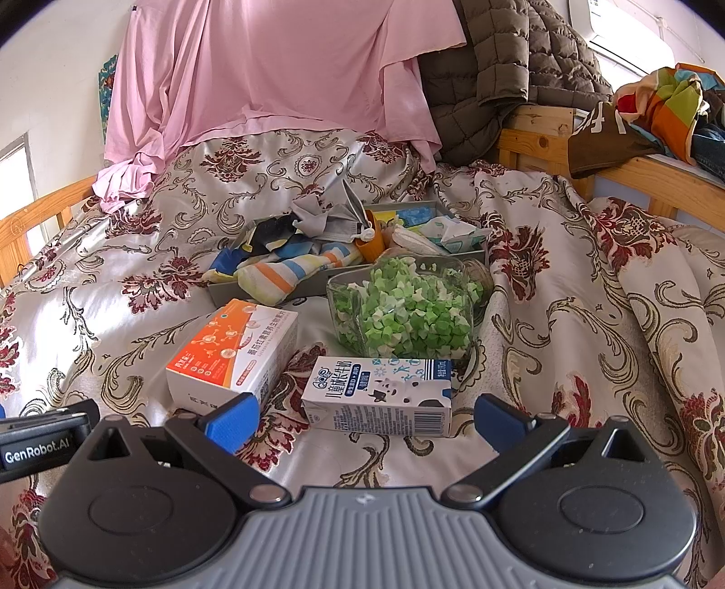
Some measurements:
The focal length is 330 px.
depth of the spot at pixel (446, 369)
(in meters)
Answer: 0.257 meters
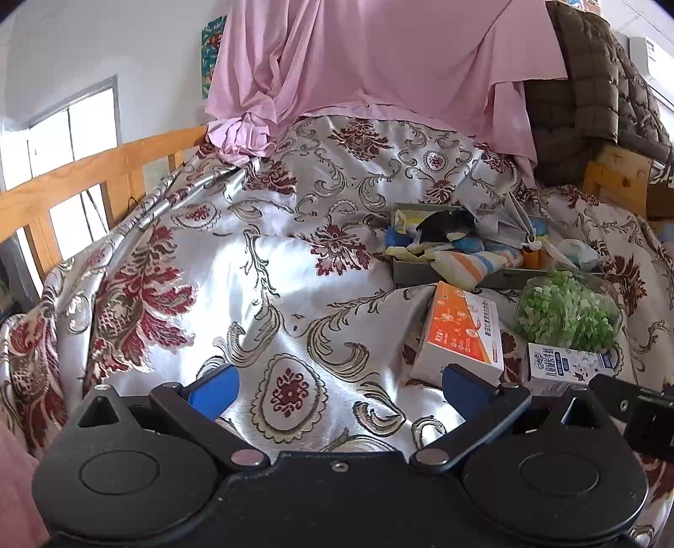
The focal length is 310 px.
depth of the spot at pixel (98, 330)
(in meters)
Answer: 0.221 meters
